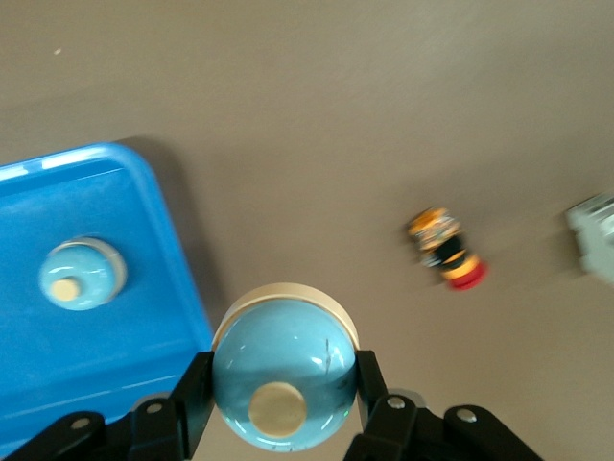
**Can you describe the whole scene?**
A black gripper holds a shiny light blue domed object with a cream knob and rim above a plain greyish-brown surface. A similar domed object sits in a blue tray on the left. To the right are a small orange, black and red item and a pale grey object that is partly cut off by the edge of the photo.

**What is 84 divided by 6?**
84 divided by 6 is 14.

**Please report how much more distance separates the camera from point (519, 143) than from point (326, 410). Answer in a sentence.**
How much farther point (519, 143) is than point (326, 410) from the camera: 209 millimetres.

**Estimate how far from the lens point (143, 268) is. Tell me briefly.**
From the lens, point (143, 268) is about 350 millimetres away.

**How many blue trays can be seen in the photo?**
One blue tray

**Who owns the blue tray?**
I can't tell who owns the tray from a photo.

**Is point (414, 192) set back farther from the camera than the glossy blue domed bell at pixel (284, 376)? (Y/N)**
Y

